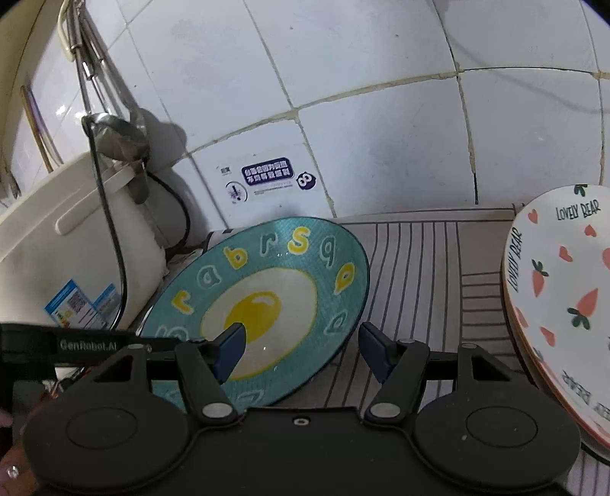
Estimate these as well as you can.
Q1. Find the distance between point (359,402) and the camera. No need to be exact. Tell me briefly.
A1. It's 142 mm away.

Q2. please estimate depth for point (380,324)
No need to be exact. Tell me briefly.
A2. About 178 mm from the camera.

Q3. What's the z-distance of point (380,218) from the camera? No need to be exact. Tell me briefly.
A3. Maybe 266 mm.

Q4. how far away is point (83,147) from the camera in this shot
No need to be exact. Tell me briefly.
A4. Roughly 357 mm from the viewpoint.

